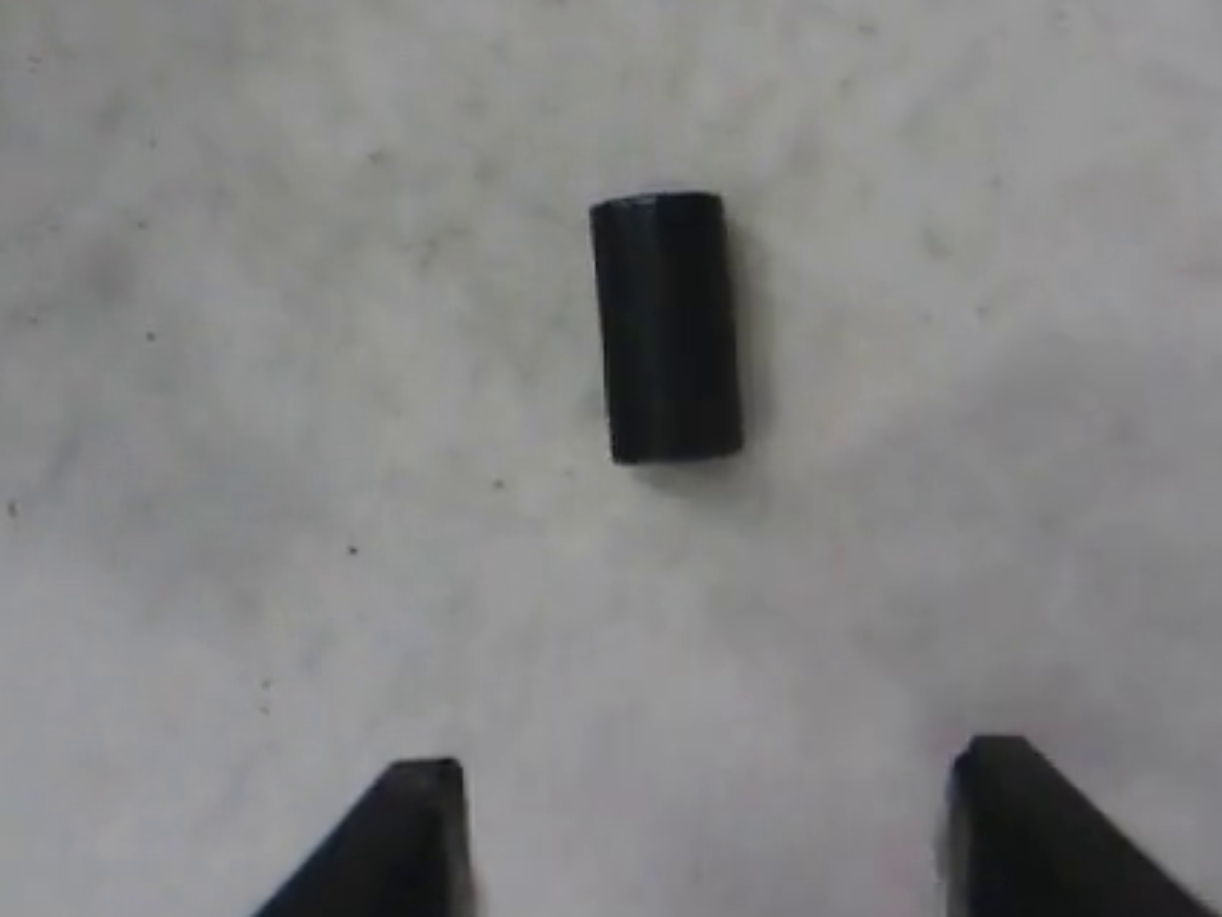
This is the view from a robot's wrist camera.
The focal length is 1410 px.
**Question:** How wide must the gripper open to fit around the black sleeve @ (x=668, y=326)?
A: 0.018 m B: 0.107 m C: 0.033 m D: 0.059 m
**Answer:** A

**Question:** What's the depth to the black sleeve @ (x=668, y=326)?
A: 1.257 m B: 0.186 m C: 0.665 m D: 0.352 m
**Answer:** B

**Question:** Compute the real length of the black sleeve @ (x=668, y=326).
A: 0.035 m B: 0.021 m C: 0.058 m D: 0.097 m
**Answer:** A

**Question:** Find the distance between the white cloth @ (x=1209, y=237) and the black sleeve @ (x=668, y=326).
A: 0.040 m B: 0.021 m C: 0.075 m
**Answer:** C

